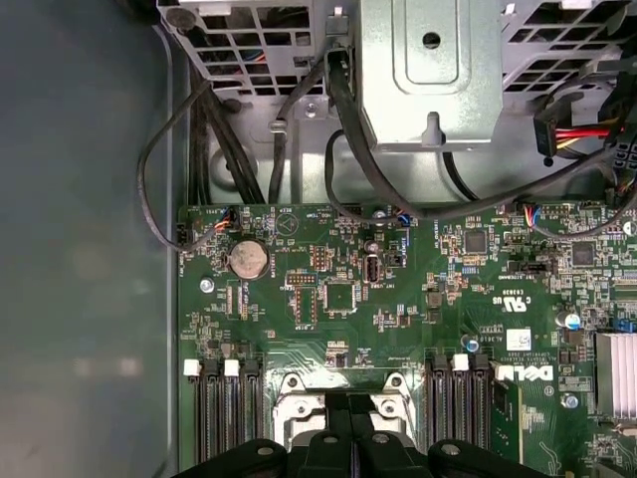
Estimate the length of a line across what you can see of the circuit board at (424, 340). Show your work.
Physical span ~ 22.5 cm
Edge pixels: (179, 339), (593, 341)
Apparent span = sqrt((593 - 179)**2 + (341 - 339)**2) = 414 px
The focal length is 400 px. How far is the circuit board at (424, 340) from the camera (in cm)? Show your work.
Depth = focal length * physical span / apparent span = 400 * 22.5 / 414 = 21.7 cm
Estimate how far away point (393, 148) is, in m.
0.141
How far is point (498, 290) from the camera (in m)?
0.212
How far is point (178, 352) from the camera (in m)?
0.215
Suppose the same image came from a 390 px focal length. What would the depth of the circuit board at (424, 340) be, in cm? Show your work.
Depth = focal length * physical span / apparent span = 390 * 22.5 / 414 = 21.2 cm
